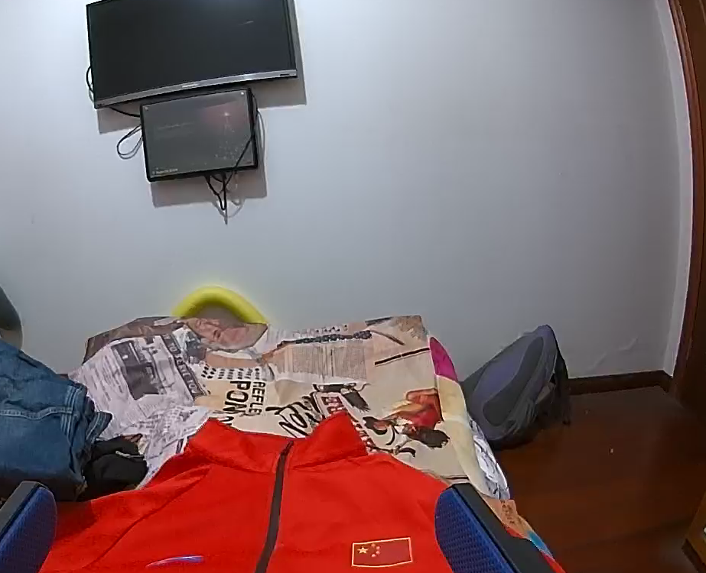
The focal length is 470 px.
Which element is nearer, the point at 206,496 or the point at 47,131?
the point at 206,496

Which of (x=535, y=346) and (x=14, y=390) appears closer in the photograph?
(x=14, y=390)

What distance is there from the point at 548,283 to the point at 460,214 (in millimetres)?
485

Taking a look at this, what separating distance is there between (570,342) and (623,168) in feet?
2.641

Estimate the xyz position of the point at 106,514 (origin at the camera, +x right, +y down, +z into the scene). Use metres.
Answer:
(-0.286, 0.270, 0.456)

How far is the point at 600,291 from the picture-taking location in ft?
6.227

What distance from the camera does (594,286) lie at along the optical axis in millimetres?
1891

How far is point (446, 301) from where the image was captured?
1.827 meters

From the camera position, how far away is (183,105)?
147.8cm

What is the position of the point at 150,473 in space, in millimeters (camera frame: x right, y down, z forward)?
(-285, 266, 590)

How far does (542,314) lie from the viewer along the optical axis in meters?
1.892

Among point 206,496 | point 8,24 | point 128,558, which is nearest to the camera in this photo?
point 128,558

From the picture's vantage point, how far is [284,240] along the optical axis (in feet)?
5.589

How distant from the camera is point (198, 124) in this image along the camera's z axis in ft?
4.916

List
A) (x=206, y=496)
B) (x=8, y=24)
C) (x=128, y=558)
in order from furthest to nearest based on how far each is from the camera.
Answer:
(x=8, y=24) → (x=206, y=496) → (x=128, y=558)

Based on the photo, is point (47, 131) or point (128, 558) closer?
point (128, 558)

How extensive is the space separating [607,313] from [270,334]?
1.627 m

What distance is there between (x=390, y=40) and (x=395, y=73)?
13.2 centimetres

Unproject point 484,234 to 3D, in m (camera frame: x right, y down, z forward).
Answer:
(0.516, -0.211, 1.783)

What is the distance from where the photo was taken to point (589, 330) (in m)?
1.938

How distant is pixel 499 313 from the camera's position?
1.864 meters

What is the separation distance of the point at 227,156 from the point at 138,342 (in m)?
0.853

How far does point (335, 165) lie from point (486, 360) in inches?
38.68
